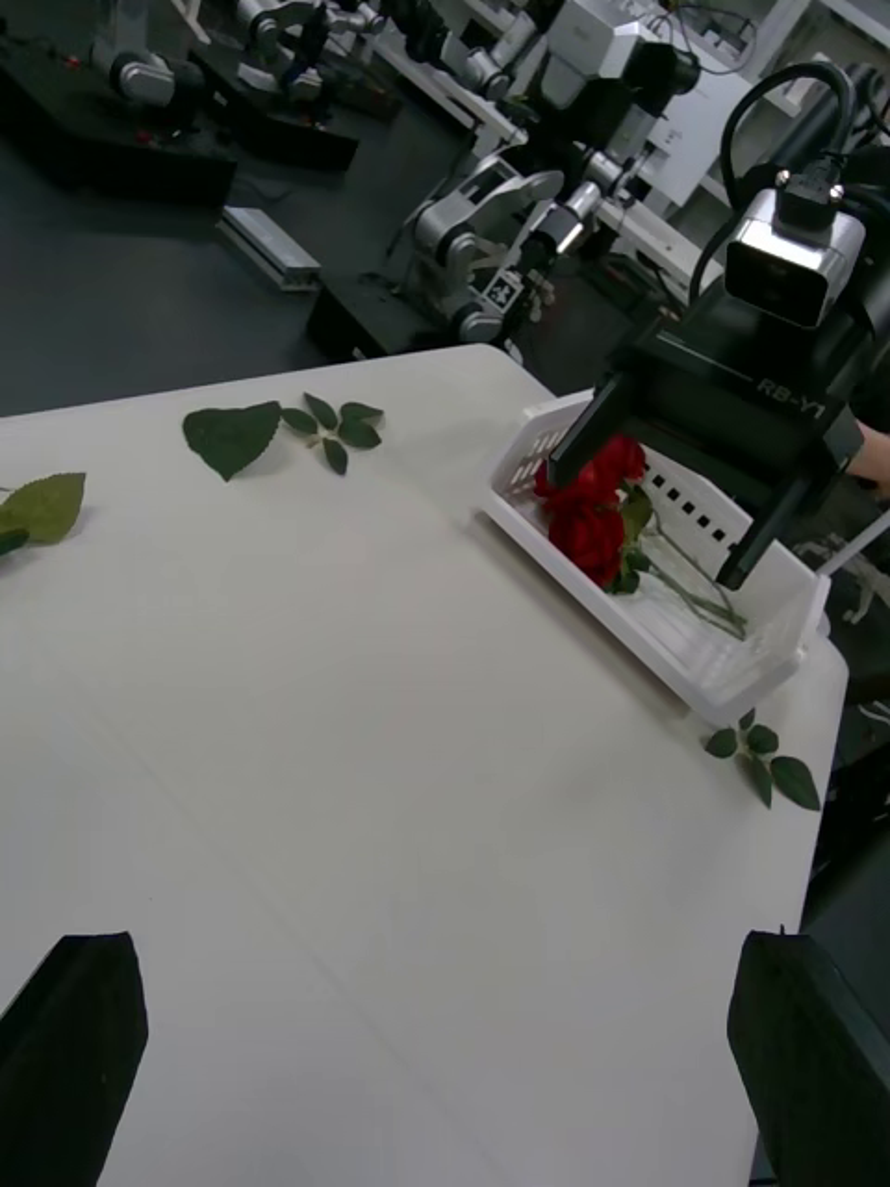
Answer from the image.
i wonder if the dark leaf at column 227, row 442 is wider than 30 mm yes
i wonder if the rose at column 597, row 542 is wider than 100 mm no
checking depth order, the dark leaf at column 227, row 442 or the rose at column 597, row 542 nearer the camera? the dark leaf
